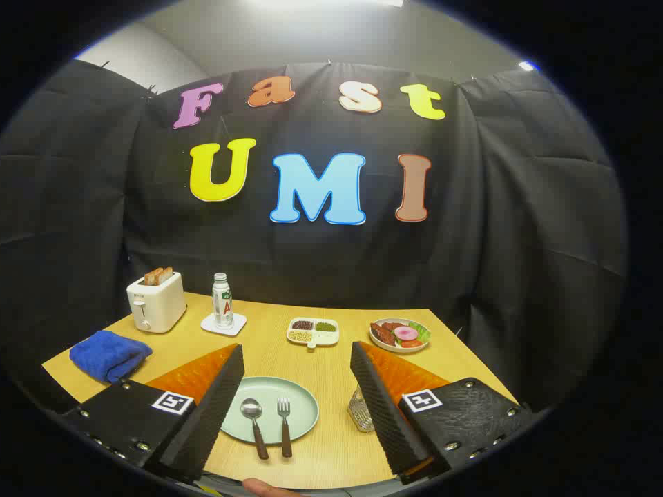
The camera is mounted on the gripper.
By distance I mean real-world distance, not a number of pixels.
How much distance lies between point x=220, y=248 and point x=363, y=122, point to point?
=> 34.3 inches
Is point x=270, y=254 nearer the camera than point x=137, y=386, or is it the reverse?
=> point x=137, y=386
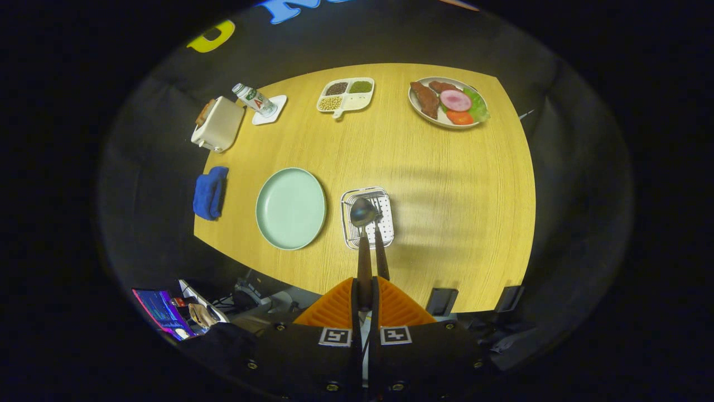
How much distance lies between point x=509, y=218 and point x=344, y=308, point to point?
=> 15.2 inches
Is point x=244, y=254 nearer the camera than point x=509, y=218, or is it the reverse?
=> point x=509, y=218
